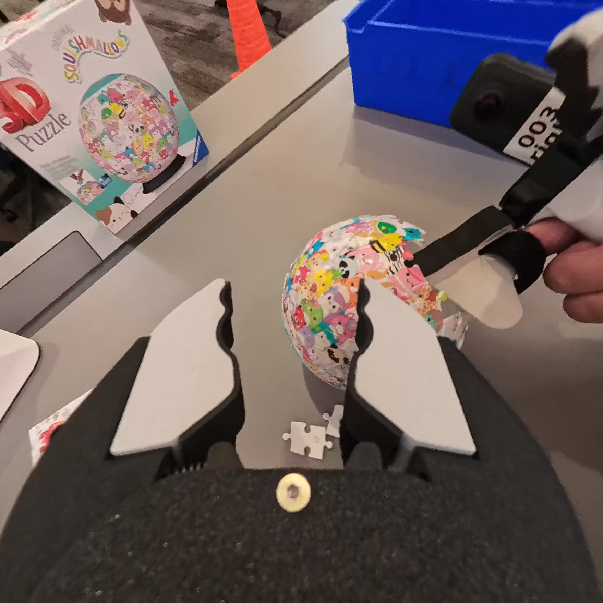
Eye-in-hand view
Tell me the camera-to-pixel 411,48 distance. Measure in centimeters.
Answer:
31.3 cm from the camera.
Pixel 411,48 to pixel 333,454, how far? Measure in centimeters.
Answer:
Roughly 43.3 cm.
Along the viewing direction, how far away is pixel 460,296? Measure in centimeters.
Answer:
Roughly 15.3 cm.
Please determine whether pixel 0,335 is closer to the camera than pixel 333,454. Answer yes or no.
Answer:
no
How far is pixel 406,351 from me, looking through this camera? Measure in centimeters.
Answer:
Depth: 8.4 cm.
